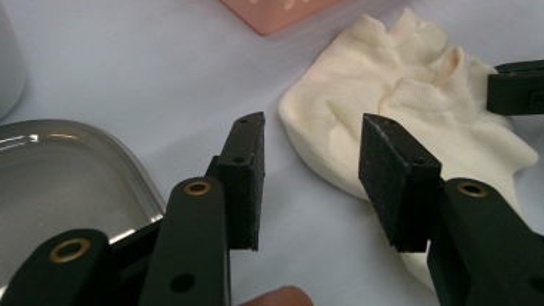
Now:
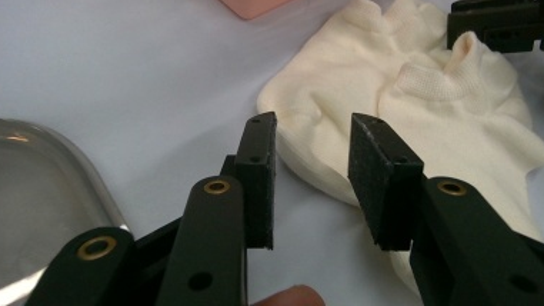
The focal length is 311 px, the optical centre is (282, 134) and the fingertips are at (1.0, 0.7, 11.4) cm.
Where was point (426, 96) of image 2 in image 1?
[420, 107]
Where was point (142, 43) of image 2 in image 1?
[172, 55]
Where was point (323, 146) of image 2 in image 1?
[338, 148]
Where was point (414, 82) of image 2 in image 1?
[409, 95]
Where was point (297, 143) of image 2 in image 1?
[317, 144]
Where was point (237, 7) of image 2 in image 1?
[257, 25]
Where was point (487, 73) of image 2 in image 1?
[473, 85]
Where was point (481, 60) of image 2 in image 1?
[469, 74]
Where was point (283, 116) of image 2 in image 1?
[303, 120]
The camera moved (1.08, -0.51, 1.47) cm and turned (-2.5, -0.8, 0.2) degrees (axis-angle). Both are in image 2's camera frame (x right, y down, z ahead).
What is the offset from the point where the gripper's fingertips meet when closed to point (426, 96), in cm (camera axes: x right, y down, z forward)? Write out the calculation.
In image 1: (420, 107)
Lens distortion: small
With the camera's turn undone = (420, 107) rotated by (2.5, 0.8, -0.2) degrees = (426, 93)
Shift in y = 93 - 96 = -3 px, too small to triangulate
Estimated depth ~ 14.3 cm
Right of the camera = (x - centre x) * depth / focal length = (426 - 282) * 14.3 / 311 = 6.6 cm
Down from the camera = (y - centre y) * depth / focal length = (96 - 134) * 14.3 / 311 = -1.7 cm
From the fingertips = (right, down, depth) - fingertips = (6.6, -1.7, 14.3) - (1.0, 0.7, 11.4) = (5.6, -2.4, 2.9) cm
If I closed now, would that point be between the fingertips? no
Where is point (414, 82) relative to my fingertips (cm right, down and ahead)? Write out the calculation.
In image 1: (409, 95)
Lens distortion: small
With the camera's turn undone = (409, 95) rotated by (2.5, 0.8, -0.2) degrees = (415, 80)
Shift in y = 80 - 82 = -2 px, too small to triangulate
Estimated depth ~ 14.3 cm
Right of the camera = (x - centre x) * depth / focal length = (414 - 282) * 14.3 / 311 = 6.1 cm
Down from the camera = (y - centre y) * depth / focal length = (82 - 134) * 14.3 / 311 = -2.4 cm
From the fingertips = (right, down, depth) - fingertips = (6.1, -2.4, 14.3) - (1.0, 0.7, 11.4) = (5.1, -3.1, 2.9) cm
If I closed now, would that point be between the fingertips? no
